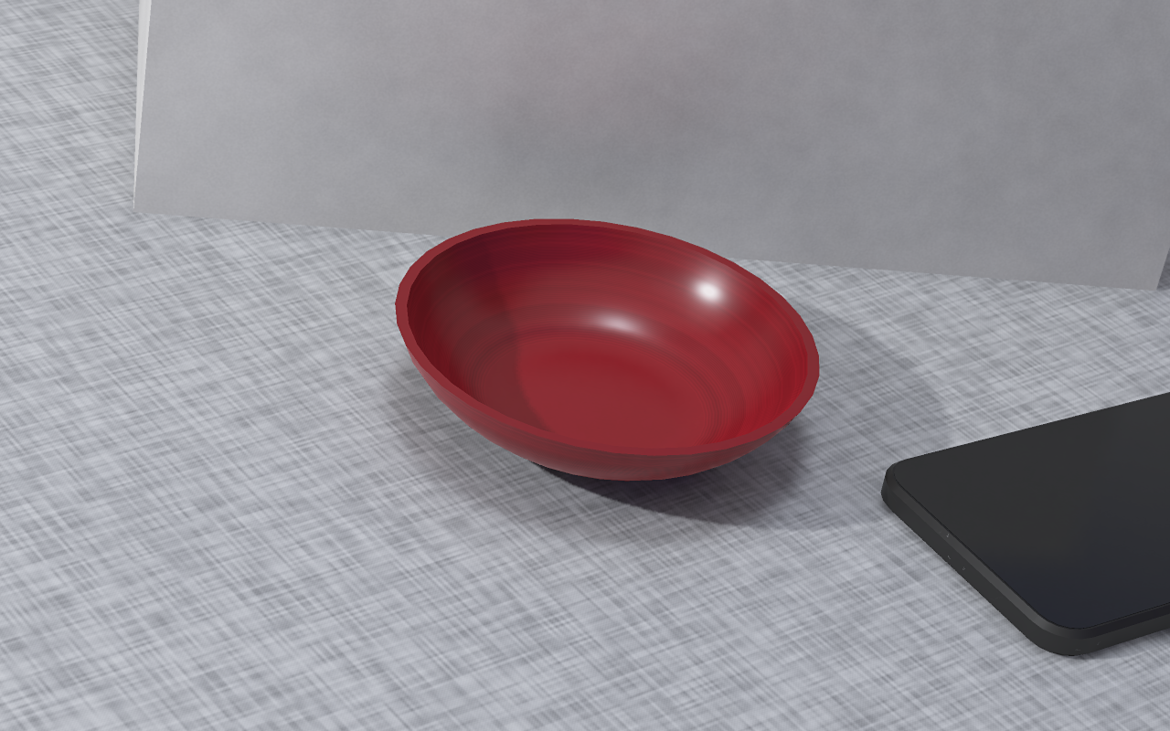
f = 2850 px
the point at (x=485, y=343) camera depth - 0.749 metres
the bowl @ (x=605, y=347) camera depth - 0.761 metres
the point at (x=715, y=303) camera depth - 0.763 metres
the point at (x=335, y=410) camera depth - 0.723 metres
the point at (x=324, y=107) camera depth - 0.777 metres
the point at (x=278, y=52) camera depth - 0.766 metres
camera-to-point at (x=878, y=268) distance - 0.828 metres
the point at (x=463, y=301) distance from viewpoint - 0.750 metres
